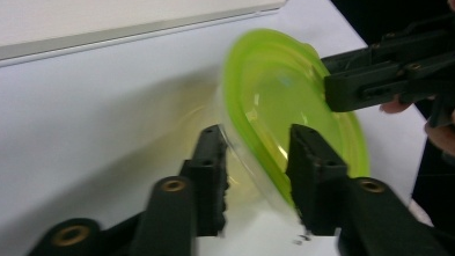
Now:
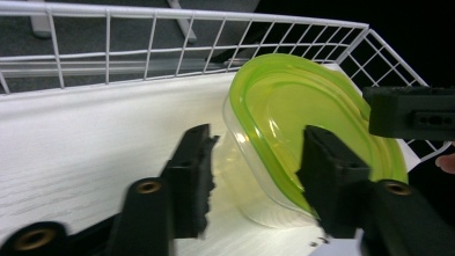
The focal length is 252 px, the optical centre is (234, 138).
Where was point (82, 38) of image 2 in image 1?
out of view
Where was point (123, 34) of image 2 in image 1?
out of view
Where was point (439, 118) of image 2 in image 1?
moved
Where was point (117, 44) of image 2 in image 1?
out of view
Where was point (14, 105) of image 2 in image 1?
out of view
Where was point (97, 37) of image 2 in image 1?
out of view
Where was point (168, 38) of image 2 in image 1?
out of view
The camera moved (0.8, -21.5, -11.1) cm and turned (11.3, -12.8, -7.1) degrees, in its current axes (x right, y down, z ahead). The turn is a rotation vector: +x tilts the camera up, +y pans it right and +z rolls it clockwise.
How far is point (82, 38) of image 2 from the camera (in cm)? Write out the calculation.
In image 1: out of view, so can't triangulate
Depth ≈ 107.4 cm
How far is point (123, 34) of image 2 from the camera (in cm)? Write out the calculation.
In image 1: out of view, so can't triangulate
Depth ≈ 114.5 cm
